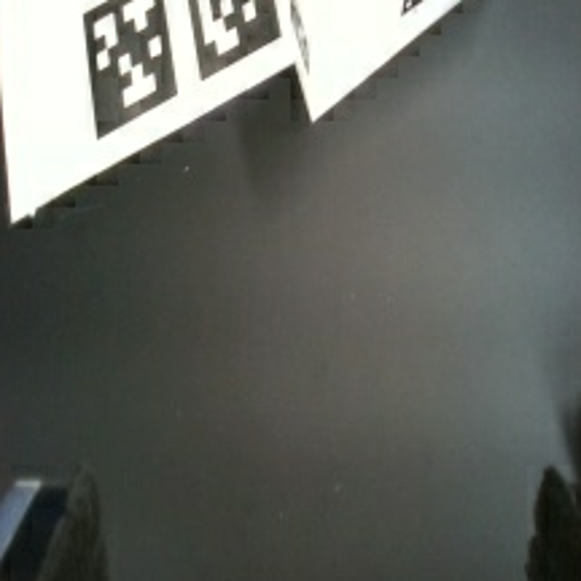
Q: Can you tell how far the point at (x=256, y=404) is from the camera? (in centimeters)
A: 21 centimeters
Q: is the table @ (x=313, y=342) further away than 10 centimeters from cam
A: yes
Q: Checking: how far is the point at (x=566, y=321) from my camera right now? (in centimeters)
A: 21 centimeters
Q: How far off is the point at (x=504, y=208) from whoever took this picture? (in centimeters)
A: 22 centimeters
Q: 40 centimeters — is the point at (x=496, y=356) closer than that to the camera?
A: yes
